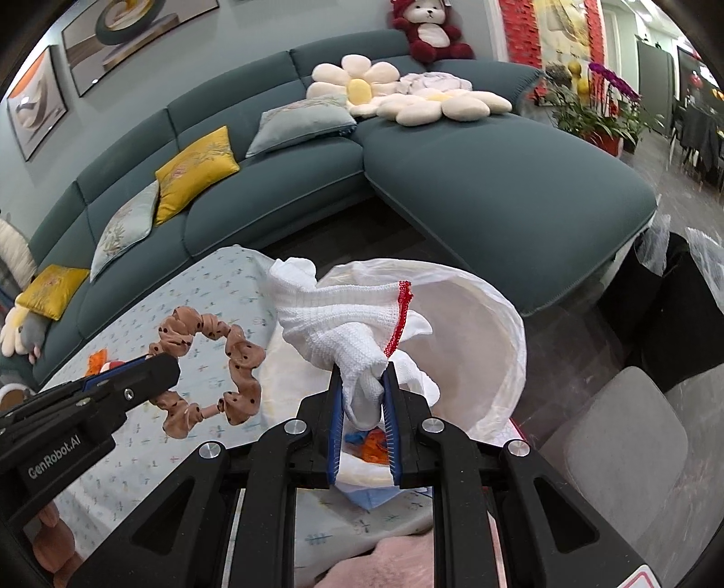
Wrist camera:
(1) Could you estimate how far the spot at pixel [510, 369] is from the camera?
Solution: 0.216 metres.
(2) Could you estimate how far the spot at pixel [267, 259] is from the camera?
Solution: 0.524 metres.
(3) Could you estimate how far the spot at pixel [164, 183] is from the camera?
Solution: 0.941 metres.
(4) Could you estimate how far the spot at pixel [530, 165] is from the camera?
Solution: 0.525 metres.
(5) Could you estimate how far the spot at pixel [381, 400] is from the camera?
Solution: 0.104 metres.
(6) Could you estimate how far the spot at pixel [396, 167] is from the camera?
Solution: 0.712 metres.
